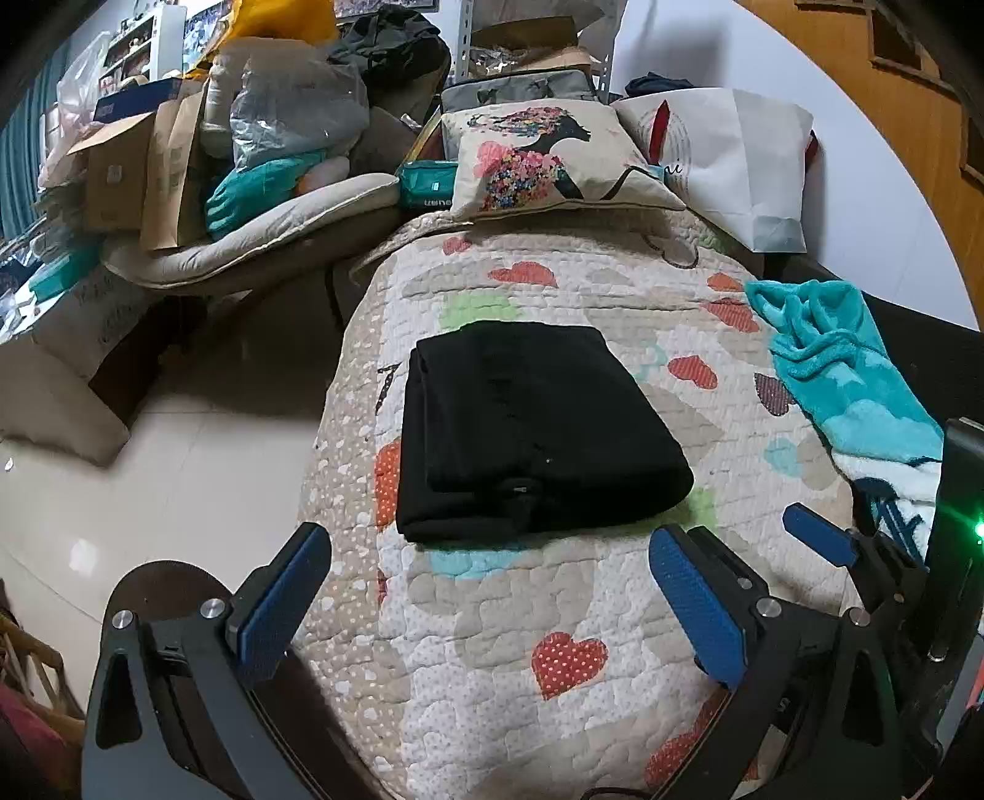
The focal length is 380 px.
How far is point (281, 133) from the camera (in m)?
0.47
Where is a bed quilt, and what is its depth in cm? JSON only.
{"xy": [554, 628], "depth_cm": 19.6}
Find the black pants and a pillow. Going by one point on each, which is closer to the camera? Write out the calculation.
Black pants: at (529, 431), depth ≈ 22.4 cm
Pillow: at (542, 160), depth ≈ 47.4 cm
Depths: 22.4 < 47.4
Answer: black pants
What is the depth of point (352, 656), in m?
0.19
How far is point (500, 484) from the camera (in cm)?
21.9
